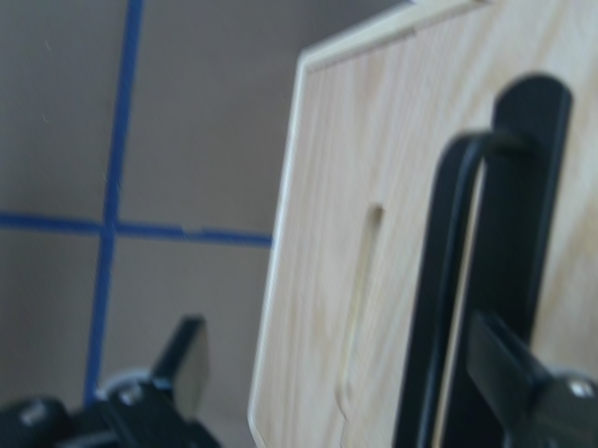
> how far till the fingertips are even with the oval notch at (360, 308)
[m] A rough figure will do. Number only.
0.09
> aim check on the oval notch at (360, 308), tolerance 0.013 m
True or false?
false
